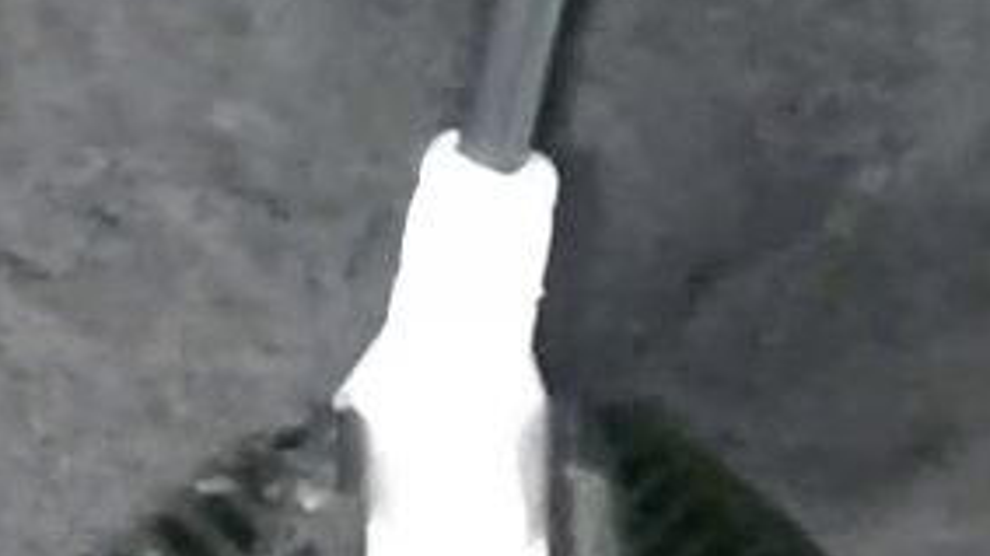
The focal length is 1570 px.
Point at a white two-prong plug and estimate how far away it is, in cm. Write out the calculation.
Location: (446, 393)
Opposite edges: (361, 431), (547, 432)
Size in the image = √((547 − 361)² + (432 − 431)²) = 186 px
Real size ≈ 1.5 cm
Depth = focal length × real size / size in the image = 1570 × 1.5 / 186 = 12.7 cm
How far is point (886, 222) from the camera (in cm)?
11.7
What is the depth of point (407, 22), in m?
0.113
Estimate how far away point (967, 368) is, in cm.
12.5
